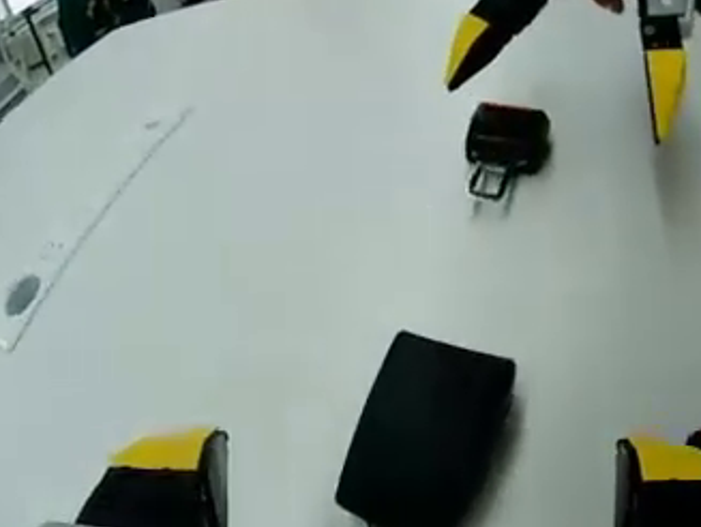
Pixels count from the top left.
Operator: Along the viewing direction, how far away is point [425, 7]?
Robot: about 50.2 centimetres
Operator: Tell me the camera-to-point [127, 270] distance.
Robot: about 28.6 centimetres
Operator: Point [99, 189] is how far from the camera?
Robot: about 36.8 centimetres
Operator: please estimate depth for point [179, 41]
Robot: about 62.9 centimetres
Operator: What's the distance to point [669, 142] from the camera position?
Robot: about 25.5 centimetres
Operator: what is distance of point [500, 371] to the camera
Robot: about 15.6 centimetres
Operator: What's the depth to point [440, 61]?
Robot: about 38.8 centimetres
